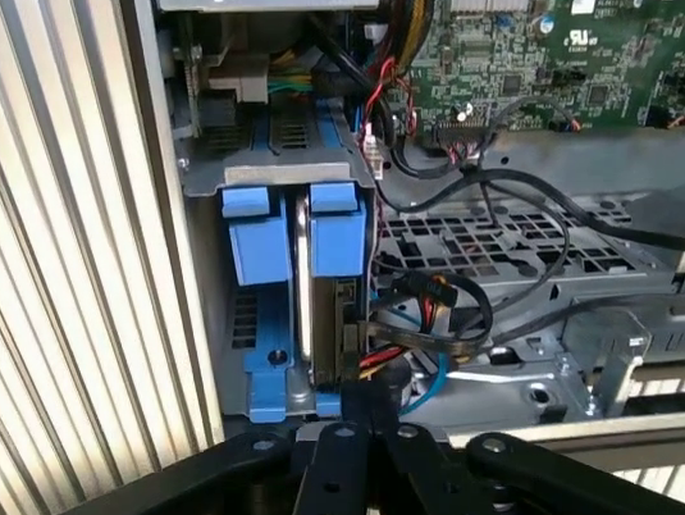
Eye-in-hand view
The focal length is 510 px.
* **estimated depth of the surface at (330, 179) (millimetres):** 183
* **camera depth of the disk @ (300, 261) (millimetres):** 203
* **lens-to-surface at (581, 501) distance (millimetres):** 93
* **distance from camera to the surface at (333, 51) (millimetres):** 219
* **which farther the surface at (97, 442) vs the surface at (229, 155):** surface at (97, 442)
